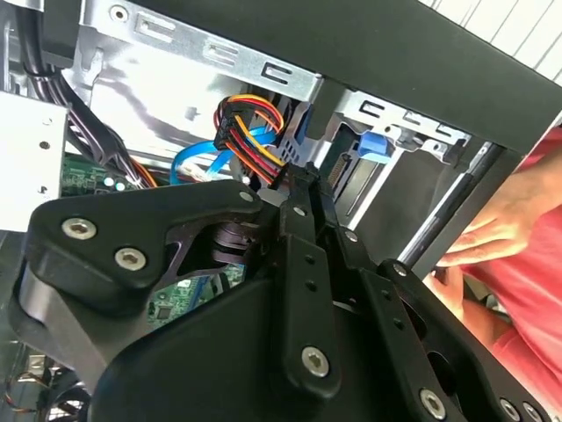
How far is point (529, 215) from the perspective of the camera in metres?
0.428

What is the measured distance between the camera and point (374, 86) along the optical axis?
14.2cm

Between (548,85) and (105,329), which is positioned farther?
(548,85)

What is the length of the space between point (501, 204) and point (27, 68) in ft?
1.549

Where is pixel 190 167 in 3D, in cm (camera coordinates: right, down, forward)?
(-6.8, -3.2, 26.8)

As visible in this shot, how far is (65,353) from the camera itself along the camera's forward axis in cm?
6.7

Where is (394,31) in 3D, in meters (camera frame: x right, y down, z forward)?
(0.044, -0.068, 0.131)

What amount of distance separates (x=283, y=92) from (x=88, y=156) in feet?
0.455

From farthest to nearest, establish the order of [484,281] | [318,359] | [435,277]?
[484,281], [435,277], [318,359]

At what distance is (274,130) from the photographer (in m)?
0.226

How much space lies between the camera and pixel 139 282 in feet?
0.217

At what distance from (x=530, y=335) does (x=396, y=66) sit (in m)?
0.700

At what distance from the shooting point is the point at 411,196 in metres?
0.247

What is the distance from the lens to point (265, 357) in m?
0.067

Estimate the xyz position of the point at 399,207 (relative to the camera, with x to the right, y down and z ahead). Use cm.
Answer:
(8.8, -0.1, 25.6)

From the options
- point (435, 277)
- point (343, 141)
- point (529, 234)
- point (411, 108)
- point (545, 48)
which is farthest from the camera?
point (435, 277)

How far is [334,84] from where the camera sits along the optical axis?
140 mm

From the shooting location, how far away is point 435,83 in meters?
0.149

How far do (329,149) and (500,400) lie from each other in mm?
137

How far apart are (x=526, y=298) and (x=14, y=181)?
0.751 metres

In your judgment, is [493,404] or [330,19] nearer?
[493,404]

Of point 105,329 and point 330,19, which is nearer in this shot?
point 105,329

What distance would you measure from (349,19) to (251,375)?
12.0 cm
